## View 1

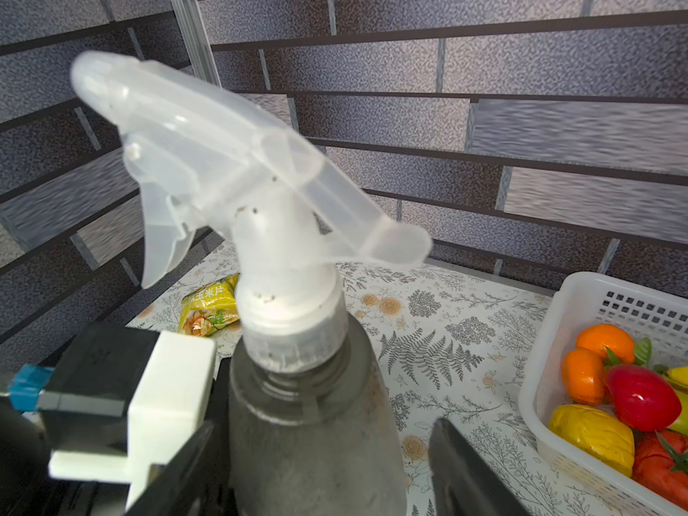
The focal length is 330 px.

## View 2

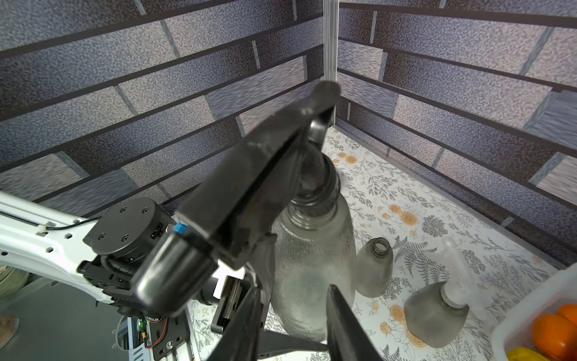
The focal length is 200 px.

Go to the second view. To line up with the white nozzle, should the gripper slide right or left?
Right.
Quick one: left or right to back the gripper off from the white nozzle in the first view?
Right.
